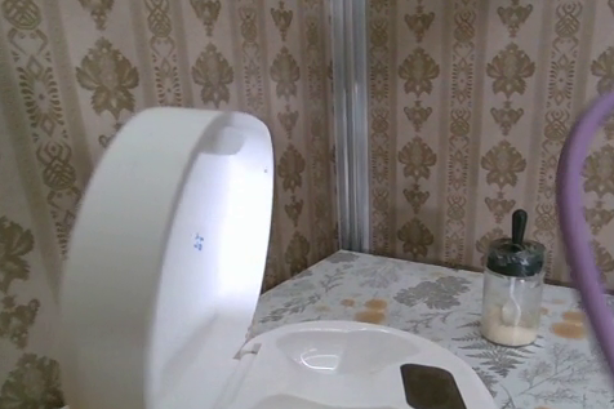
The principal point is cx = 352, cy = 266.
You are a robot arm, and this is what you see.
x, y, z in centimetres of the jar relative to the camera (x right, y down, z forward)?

17.1, 0.9, 53.6

